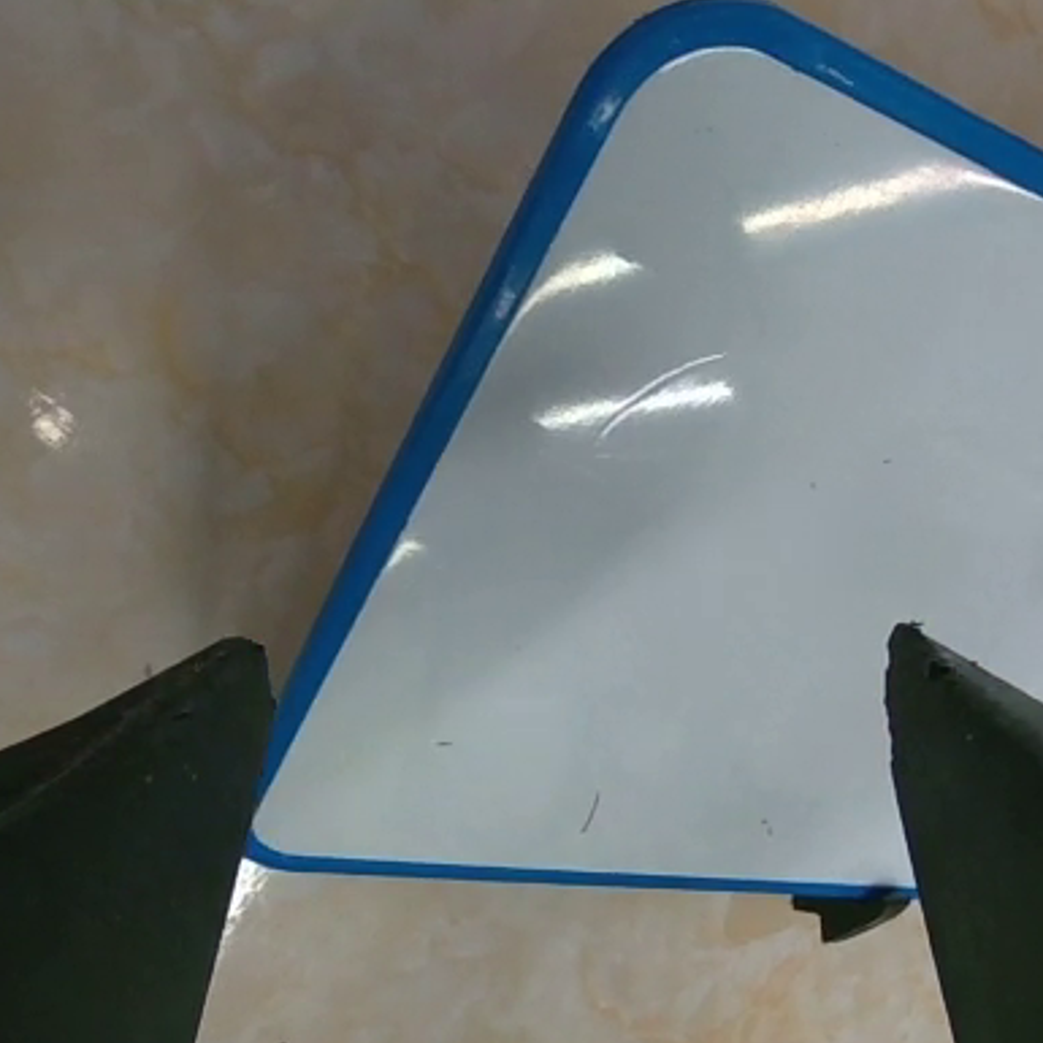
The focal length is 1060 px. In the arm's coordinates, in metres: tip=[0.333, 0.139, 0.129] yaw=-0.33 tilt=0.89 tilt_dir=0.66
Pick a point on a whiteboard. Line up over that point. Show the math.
Whiteboard: pixel (816, 369)
Where the gripper would land: (404, 590)
Error right in the image ≈ 0.057 m
Error up in the image ≈ 0.040 m
Image right, in the arm's axes = (cos(yaw), sin(yaw)) = (cos(-0.33), sin(-0.33)) = (0.946, -0.324)
Image up, in the arm's axes = (-sin(yaw), cos(yaw)) = (0.324, 0.946)
Move = error right × image right + error up × image up = 0.057 × (0.946, -0.324) + 0.040 × (0.324, 0.946) = (0.067, 0.019) m
Goal = tip + move = (0.333, 0.139) + (0.067, 0.019) = (0.400, 0.158) m
Length of the move = √(0.067² + 0.019²) = 0.070 m
Lined up to begin with (within 0.02 m)? 0.070 ≥ 0.02, so no
